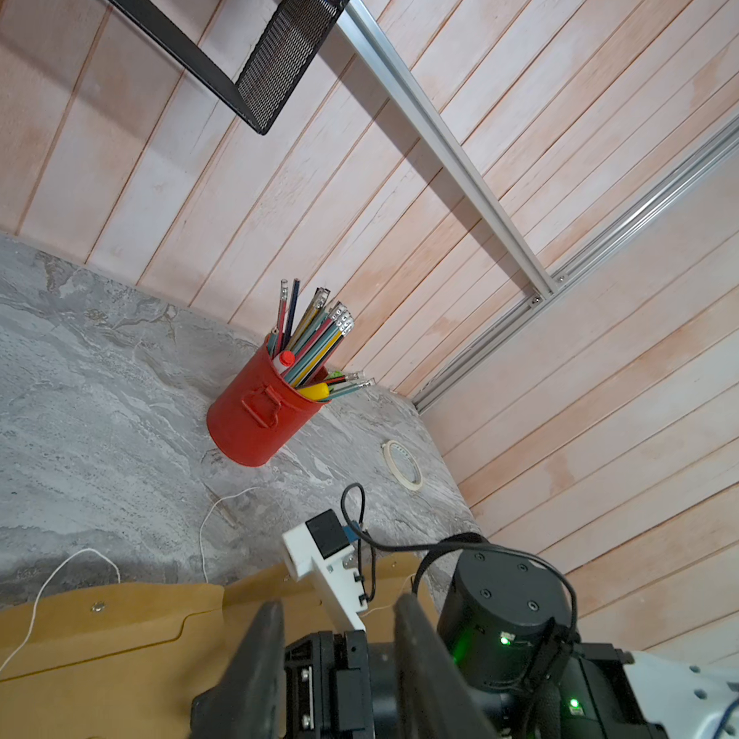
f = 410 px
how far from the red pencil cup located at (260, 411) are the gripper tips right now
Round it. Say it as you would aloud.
thirty-four centimetres
